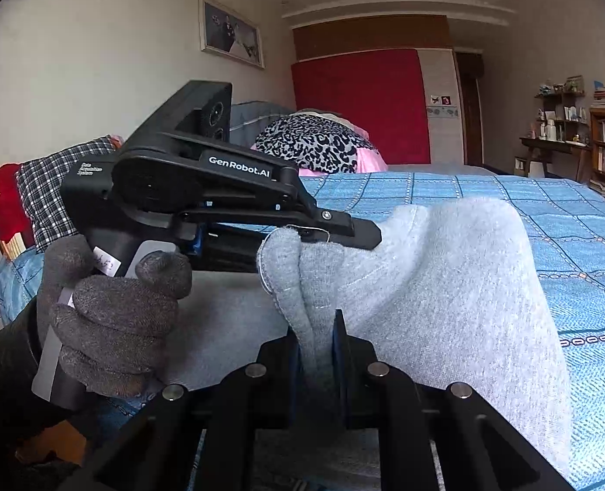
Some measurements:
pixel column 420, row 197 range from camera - 0.593 m
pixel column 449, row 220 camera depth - 0.159 m
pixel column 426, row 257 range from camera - 0.148 m
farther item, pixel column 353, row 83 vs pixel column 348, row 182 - Pixel column 353, row 83
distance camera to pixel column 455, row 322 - 0.108 m
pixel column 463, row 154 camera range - 3.305 m
